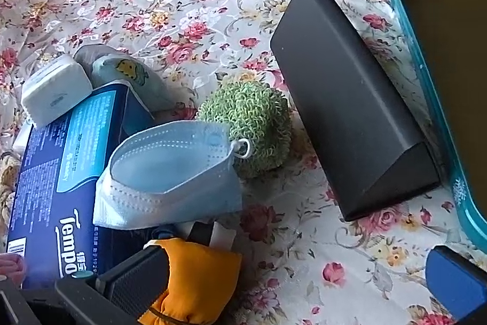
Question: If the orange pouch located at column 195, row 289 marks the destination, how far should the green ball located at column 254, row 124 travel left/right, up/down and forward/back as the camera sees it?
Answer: left: 2.5 cm / down: 8.2 cm / back: 3.8 cm

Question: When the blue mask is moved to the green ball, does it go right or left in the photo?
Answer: right

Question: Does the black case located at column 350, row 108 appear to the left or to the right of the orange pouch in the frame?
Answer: right

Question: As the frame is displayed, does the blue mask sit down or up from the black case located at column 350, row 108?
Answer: down

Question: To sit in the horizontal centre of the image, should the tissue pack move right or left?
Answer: right

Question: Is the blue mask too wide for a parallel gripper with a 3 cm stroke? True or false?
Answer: true

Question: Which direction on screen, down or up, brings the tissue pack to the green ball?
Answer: up

